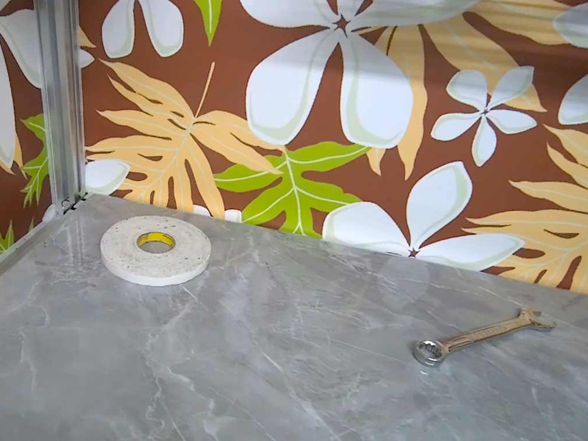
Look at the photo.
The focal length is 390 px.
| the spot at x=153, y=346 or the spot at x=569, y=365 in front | spot at x=153, y=346 |
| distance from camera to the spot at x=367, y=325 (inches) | 15.1 |
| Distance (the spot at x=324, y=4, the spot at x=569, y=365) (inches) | 15.4 |
